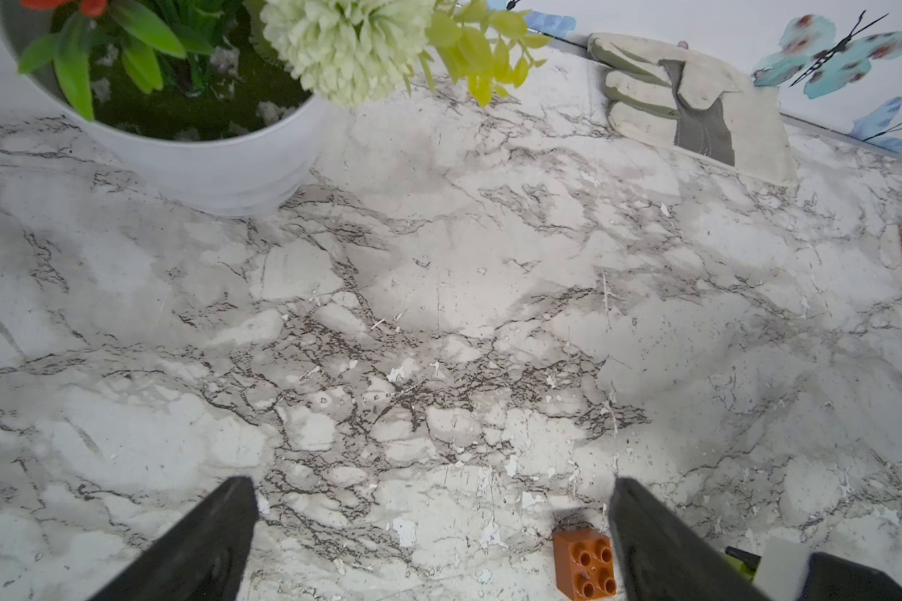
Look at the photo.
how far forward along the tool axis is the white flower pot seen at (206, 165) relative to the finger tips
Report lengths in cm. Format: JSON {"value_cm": 10.0}
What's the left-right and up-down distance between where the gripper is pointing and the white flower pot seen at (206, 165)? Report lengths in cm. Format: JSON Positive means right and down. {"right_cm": -9.2, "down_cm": -5.5}
